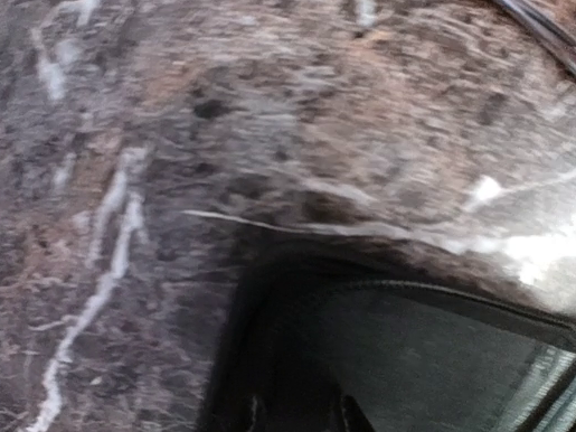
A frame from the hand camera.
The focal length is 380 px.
### What's the distance from my viewpoint to the case near <481, 376>?
3.8 in or so.

### Any idea how far the case near <481, 376> is from the surface at <285, 249>?
2.8 in

### Tell me the distance from the viewpoint to the surface at <431, 128>.
Close to 3.5 in.

### Estimate the distance from the camera to the surface at <564, 165>.
The camera is 3.4 in from the surface at <564, 165>.

### Camera distance of the surface at <285, 249>?
It's roughly 3.9 in from the lens.

### From this vantage point, how far off is the surface at <573, 424>?
Its depth is about 3.9 in.

### How far is the surface at <11, 165> from where the picture was taken?
The surface at <11, 165> sits about 4.1 in away.

### Let me know the depth of the surface at <207, 138>.
3.8 in or so.

